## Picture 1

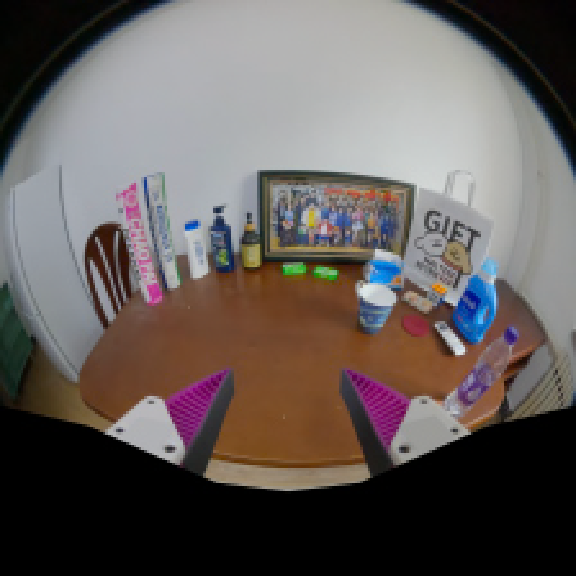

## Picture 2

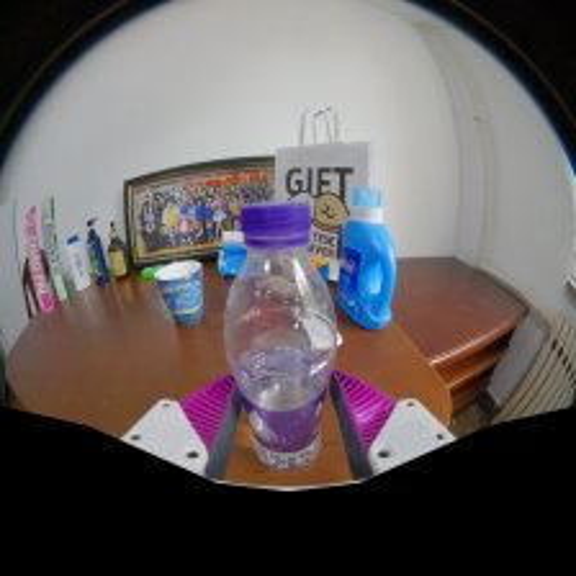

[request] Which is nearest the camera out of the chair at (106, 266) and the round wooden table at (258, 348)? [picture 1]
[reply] the round wooden table
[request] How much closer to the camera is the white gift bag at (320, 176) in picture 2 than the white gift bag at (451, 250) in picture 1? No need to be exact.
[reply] 10cm
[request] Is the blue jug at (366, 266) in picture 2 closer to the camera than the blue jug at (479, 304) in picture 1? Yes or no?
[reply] yes
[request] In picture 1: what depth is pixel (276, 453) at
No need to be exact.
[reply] about 30cm
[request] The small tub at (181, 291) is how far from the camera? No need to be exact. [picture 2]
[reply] about 36cm
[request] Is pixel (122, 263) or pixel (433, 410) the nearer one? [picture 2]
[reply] pixel (433, 410)
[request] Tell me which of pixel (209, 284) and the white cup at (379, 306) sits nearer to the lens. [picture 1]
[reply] the white cup at (379, 306)
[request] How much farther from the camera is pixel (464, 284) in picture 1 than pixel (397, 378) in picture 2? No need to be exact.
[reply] 29cm
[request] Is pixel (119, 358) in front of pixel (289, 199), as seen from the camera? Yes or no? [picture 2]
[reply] yes
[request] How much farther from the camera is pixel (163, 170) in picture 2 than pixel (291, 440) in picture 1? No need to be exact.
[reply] 28cm
